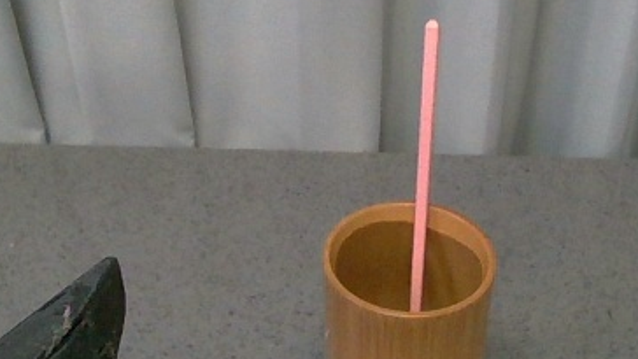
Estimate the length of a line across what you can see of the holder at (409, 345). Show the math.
Actual size ≈ 7.5 cm
Opposite edges: (328, 345), (484, 345)
Size in the image = 484 − 328 = 156 px
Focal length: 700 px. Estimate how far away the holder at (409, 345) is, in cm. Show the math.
Depth = focal length × actual size ÷ size in the image = 700 × 7.5 ÷ 156 = 33.7 cm
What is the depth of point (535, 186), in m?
0.60
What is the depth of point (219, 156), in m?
0.63
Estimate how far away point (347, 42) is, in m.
0.59
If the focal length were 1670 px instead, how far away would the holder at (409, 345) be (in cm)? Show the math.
Depth = focal length × actual size ÷ size in the image = 1670 × 7.5 ÷ 156 = 80.3 cm
